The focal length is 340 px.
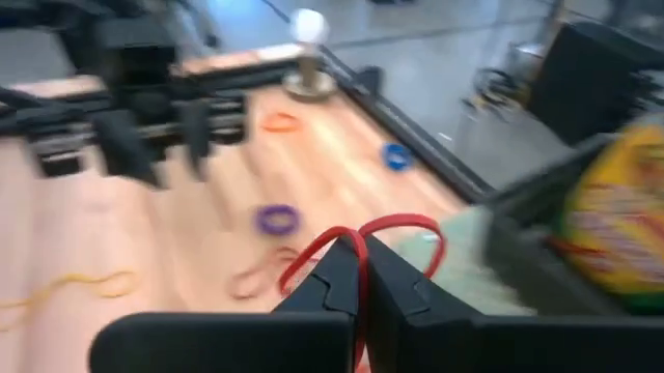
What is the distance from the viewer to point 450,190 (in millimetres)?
497

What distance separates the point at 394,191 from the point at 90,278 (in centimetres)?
39.0

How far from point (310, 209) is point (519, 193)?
11.33 inches

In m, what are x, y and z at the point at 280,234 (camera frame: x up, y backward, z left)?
(-0.058, -0.420, 0.061)

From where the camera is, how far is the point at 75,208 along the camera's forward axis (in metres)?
0.432

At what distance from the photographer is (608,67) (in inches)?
70.17

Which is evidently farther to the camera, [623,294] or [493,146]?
[493,146]

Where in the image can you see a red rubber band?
(357, 240)

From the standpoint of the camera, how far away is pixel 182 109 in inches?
11.81

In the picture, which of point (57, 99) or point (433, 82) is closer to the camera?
point (57, 99)

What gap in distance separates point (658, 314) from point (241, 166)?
1.533ft

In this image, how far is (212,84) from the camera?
0.658m

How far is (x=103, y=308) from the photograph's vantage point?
0.340 m

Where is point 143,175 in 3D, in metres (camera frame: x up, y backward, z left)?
(0.010, -0.255, 0.142)

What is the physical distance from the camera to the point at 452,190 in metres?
0.496

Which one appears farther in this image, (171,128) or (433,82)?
(433,82)

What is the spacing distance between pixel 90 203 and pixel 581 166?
1.751ft

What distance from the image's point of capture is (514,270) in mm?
193
